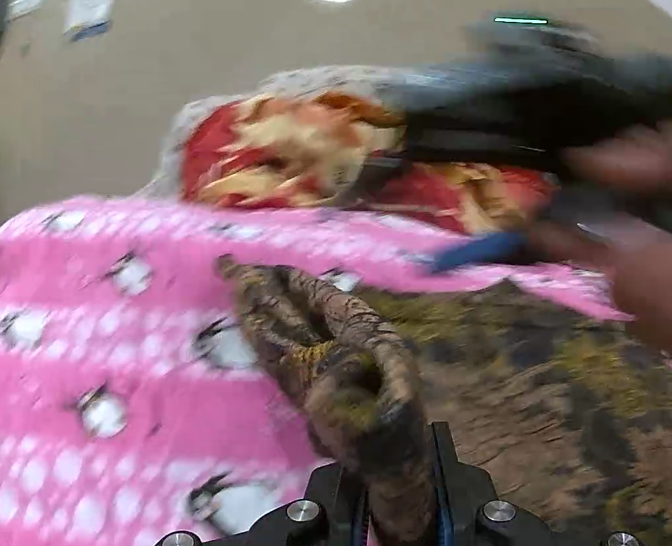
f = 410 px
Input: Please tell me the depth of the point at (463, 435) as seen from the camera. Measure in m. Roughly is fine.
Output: Looks like 0.22 metres.
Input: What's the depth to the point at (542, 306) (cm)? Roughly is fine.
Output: 35 centimetres or so.
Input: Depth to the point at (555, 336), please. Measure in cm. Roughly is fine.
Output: About 32 centimetres from the camera.
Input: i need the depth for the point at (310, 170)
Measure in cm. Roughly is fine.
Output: Looks like 73 centimetres.
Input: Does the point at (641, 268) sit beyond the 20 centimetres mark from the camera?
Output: No
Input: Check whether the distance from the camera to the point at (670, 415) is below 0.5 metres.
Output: Yes
